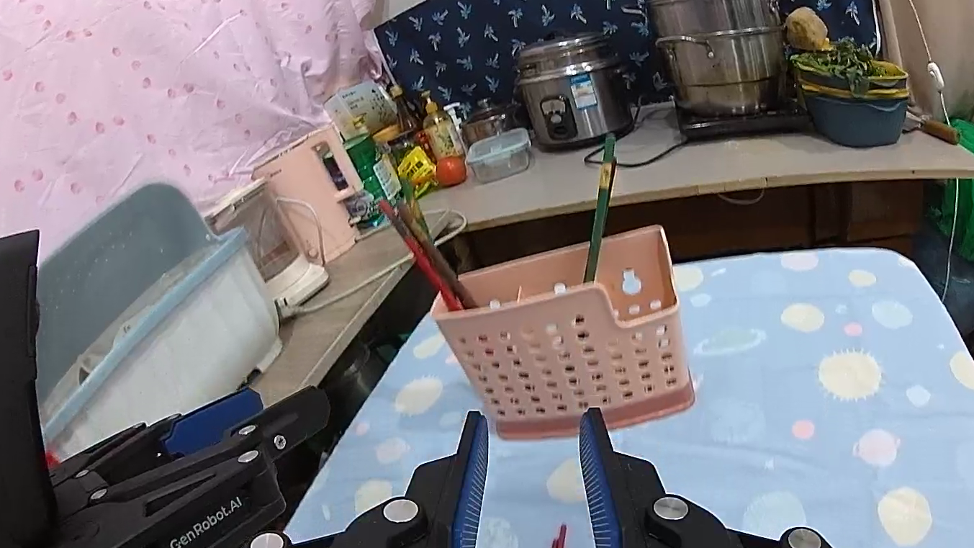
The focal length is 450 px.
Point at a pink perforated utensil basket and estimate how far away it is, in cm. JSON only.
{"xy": [566, 347], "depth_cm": 33.4}
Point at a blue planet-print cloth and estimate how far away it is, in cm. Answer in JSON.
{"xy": [854, 444], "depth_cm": 26.9}
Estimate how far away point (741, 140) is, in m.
0.772
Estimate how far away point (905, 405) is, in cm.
27.0
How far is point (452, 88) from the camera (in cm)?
126.2
